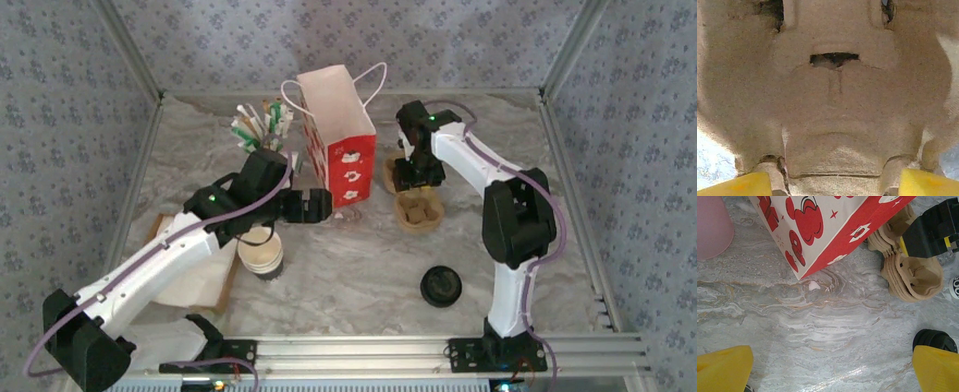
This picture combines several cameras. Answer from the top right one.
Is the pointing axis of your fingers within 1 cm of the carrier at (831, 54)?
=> No.
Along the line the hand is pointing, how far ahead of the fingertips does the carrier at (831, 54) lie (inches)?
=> Still 1.8 in.
